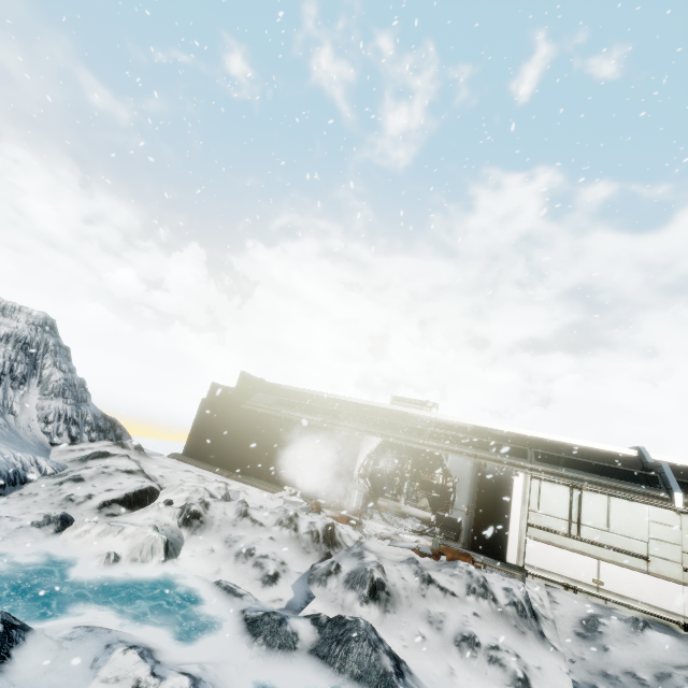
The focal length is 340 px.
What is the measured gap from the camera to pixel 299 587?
7.42 m

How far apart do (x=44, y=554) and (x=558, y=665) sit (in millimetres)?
10360

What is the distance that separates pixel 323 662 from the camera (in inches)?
213

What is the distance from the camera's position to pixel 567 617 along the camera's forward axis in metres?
8.32

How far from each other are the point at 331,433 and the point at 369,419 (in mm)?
5415

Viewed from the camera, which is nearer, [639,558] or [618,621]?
[618,621]

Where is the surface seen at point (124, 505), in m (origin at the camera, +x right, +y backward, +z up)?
(-5.76, -9.01, -4.24)

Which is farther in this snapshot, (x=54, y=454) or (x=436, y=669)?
(x=54, y=454)

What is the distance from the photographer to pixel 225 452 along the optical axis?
15.4 meters

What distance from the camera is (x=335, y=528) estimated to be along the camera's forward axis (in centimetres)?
997

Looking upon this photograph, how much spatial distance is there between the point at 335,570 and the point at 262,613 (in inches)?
83.1

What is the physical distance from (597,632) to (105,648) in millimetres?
9488

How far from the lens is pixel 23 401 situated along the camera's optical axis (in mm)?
12930

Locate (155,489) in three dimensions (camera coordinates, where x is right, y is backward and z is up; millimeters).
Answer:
(-5399, -9844, -4168)

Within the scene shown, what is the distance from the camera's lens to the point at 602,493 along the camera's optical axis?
1016 cm

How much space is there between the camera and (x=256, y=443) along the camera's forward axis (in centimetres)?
1498

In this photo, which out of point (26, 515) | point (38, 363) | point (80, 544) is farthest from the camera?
point (38, 363)

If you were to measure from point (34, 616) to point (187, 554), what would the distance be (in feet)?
9.62

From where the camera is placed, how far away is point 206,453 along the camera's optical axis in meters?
15.7

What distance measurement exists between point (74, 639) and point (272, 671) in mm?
2763

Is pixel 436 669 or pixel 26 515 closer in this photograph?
pixel 436 669

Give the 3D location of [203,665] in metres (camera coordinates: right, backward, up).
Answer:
(-1.95, -4.77, -4.46)

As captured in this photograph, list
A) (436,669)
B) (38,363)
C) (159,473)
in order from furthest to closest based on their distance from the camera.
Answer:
(38,363)
(159,473)
(436,669)
